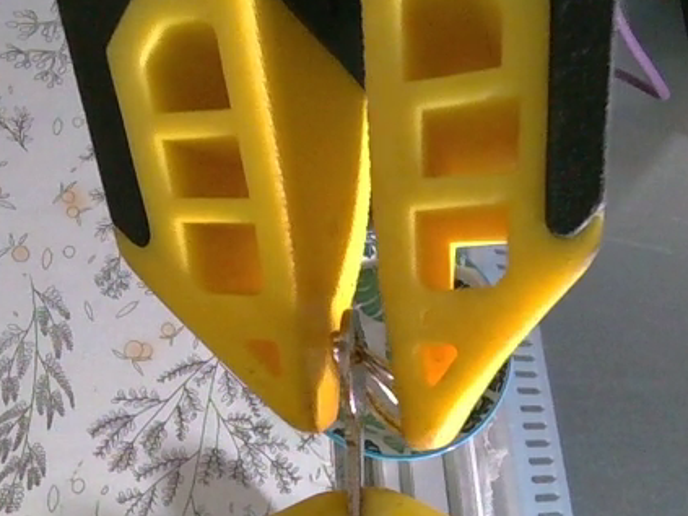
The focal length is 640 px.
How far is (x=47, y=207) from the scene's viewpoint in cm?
33.1

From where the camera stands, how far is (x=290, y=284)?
8.1cm

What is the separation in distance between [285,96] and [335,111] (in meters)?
0.022

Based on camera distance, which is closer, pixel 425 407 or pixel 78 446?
pixel 425 407

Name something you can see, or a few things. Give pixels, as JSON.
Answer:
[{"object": "key", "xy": [352, 471]}]

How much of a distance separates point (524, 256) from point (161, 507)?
273 millimetres

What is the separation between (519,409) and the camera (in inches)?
15.57

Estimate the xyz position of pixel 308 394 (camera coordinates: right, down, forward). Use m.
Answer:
(-0.005, 0.018, 0.084)

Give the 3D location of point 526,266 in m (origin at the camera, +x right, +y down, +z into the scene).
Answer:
(0.021, 0.001, 0.071)

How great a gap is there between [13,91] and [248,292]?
12.75 inches

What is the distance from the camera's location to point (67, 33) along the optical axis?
82 mm

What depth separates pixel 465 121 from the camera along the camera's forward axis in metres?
0.071

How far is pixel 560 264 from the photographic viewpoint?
0.231ft

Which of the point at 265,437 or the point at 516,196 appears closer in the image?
the point at 516,196

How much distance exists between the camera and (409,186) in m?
0.072

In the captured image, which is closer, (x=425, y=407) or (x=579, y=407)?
(x=425, y=407)

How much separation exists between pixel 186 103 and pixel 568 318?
1.327ft

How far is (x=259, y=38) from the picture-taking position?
0.075 meters
